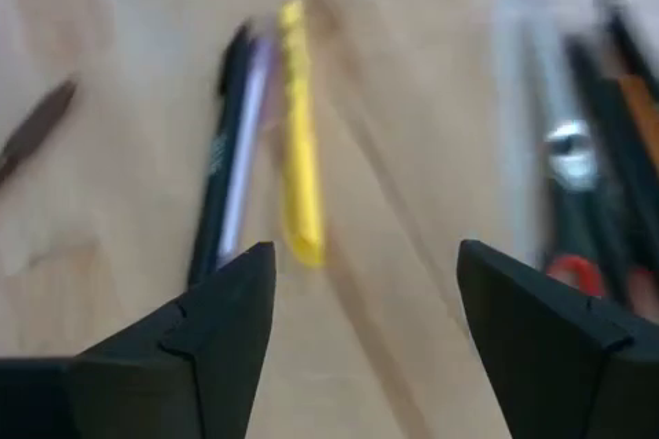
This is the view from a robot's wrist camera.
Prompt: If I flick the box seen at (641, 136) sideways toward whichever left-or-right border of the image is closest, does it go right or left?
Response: right

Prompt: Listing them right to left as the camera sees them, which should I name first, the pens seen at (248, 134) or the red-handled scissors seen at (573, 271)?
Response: the red-handled scissors

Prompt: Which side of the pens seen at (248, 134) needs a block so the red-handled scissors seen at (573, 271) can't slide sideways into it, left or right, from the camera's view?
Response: right

